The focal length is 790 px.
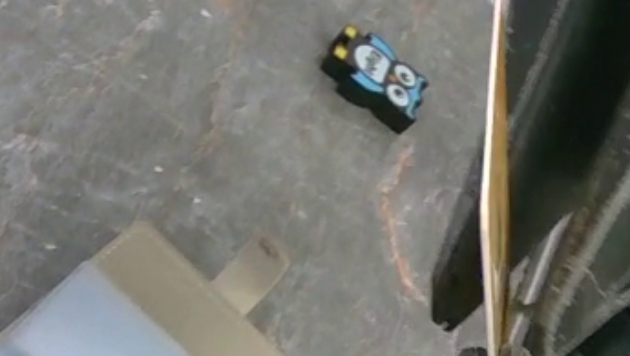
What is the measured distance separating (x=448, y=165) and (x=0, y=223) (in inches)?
11.62

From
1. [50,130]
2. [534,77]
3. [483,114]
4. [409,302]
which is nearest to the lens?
[534,77]

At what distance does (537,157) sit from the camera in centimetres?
16.1

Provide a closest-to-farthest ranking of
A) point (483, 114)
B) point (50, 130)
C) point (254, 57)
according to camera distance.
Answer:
point (50, 130) → point (254, 57) → point (483, 114)

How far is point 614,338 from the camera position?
48.6cm

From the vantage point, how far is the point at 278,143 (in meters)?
0.487

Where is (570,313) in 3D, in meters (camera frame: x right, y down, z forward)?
(0.049, 0.026, 0.147)

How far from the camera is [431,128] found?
0.574m

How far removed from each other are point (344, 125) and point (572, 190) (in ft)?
1.201

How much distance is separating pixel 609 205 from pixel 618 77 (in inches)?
1.22

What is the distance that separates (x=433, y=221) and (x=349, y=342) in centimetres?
12.4

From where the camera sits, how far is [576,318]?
0.149 meters

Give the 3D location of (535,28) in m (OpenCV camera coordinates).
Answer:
(0.045, -0.031, 0.161)

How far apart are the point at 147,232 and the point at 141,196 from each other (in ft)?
0.115

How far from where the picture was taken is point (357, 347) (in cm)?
43.5

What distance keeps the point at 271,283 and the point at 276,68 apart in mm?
154

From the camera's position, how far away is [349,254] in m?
0.468

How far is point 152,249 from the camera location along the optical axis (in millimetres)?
395

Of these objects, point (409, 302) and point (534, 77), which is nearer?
point (534, 77)

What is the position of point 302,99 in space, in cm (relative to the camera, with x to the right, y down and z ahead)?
(-0.5, -4.8, 51.6)

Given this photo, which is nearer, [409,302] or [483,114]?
[409,302]

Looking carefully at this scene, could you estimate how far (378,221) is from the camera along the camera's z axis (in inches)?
19.50

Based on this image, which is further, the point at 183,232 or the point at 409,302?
the point at 409,302
